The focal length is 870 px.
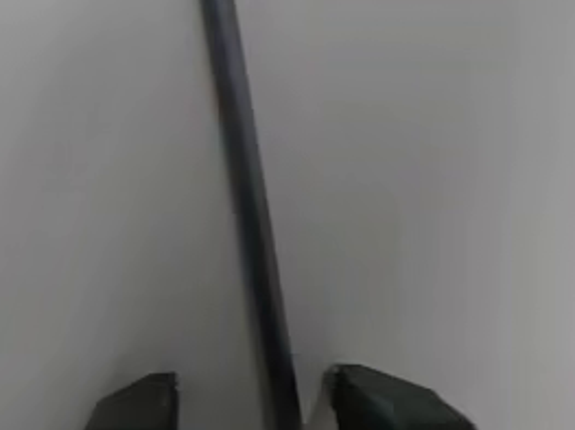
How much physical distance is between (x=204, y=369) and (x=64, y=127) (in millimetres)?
33

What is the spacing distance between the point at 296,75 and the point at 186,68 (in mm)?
13

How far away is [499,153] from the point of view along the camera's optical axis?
109mm

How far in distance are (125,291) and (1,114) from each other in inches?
0.98

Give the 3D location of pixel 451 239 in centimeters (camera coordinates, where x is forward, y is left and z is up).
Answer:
(10.9, -2.0, -0.3)

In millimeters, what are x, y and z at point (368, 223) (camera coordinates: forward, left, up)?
(107, -10, -1)

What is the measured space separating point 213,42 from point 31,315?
0.038 metres

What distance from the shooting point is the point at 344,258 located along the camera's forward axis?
0.349 ft

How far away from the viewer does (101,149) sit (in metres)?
0.099

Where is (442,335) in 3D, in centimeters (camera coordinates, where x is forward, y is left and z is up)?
(11.1, -1.9, -1.5)

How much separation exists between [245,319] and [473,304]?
0.096ft

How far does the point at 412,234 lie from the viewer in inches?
4.26

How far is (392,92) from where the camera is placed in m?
0.106

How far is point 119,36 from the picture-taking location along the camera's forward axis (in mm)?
98

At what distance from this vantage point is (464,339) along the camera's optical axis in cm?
11.2

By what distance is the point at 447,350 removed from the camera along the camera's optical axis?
11.1 cm

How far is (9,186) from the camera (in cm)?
9.7
